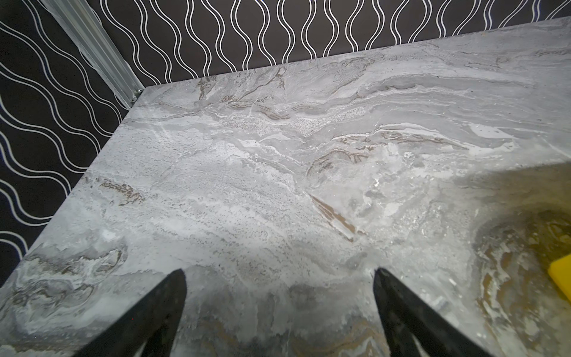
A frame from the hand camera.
Is it the point at [325, 173] or the point at [279, 235] that's farther from the camera?
point at [325, 173]

Where along the depth axis is the point at [407, 247], counting from the camera? Give it in cm. Digits only.
14.8

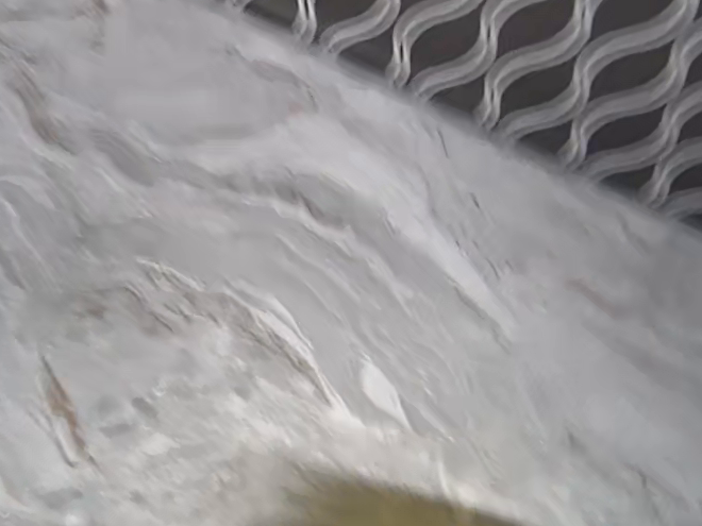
Is it the point at [406, 487] or the point at [70, 342] that's farther from the camera?
point at [406, 487]

Where along the depth axis is the point at [605, 380], counting from the camera? Give it in cm. Digits only.
54.3

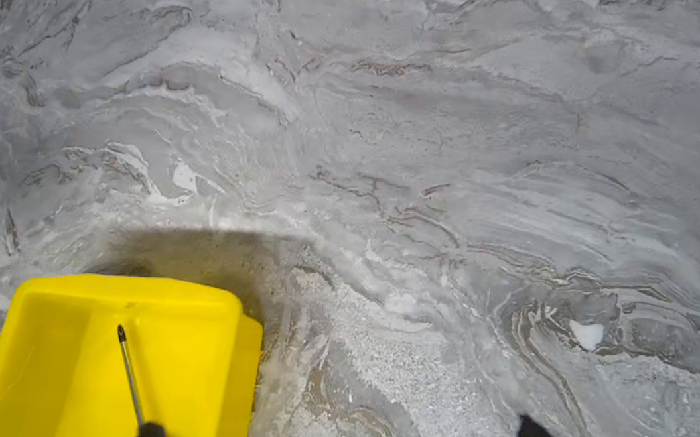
Is it the point at [391, 317] or the point at [319, 158] that's farther from the camera?
point at [319, 158]

Where along the depth axis is the point at [308, 309], counting from the camera? Give it in cm. Digits only.
35.8

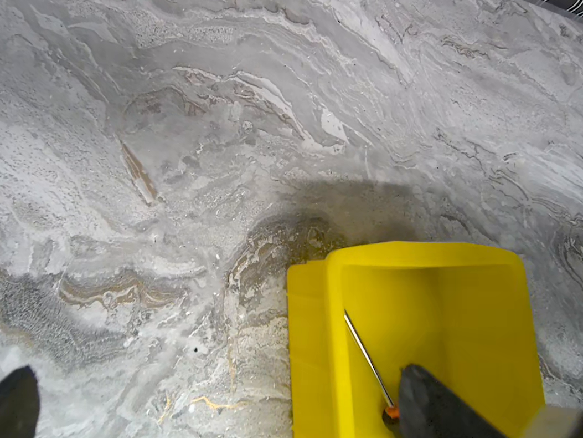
Is it the point at [66, 204] or the point at [287, 417] that's farther from the camera?
point at [287, 417]

Where along the depth axis is the point at [112, 281], counting from the camera? Give it in cm. Digits only.
24.8

